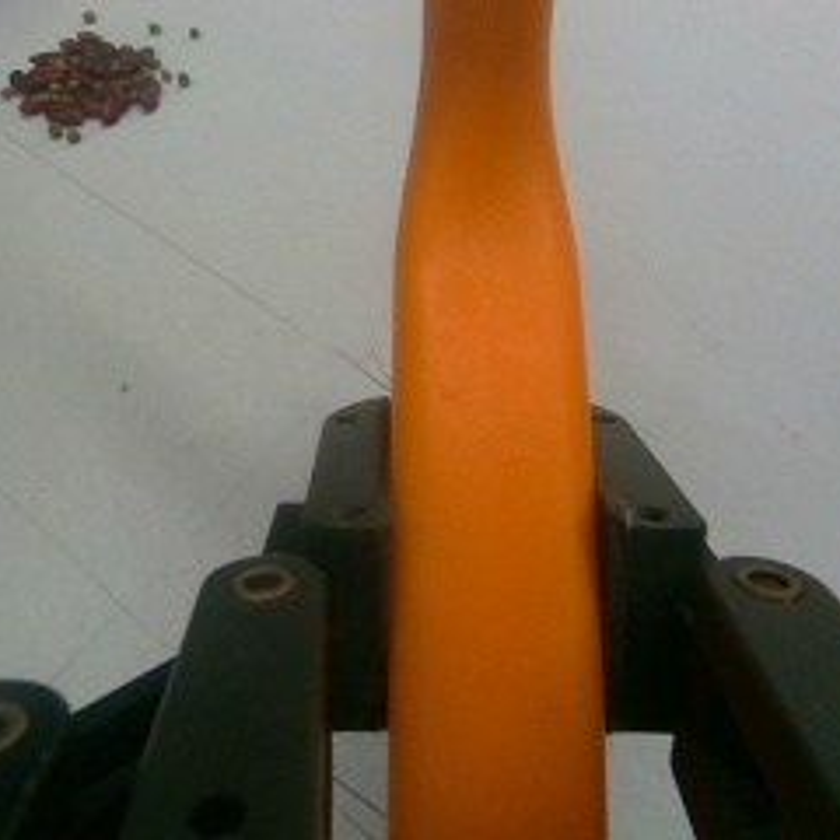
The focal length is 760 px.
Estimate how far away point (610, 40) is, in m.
0.295
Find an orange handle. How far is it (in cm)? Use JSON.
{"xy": [484, 351], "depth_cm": 9.0}
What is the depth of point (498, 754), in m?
0.074
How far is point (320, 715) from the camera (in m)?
0.055
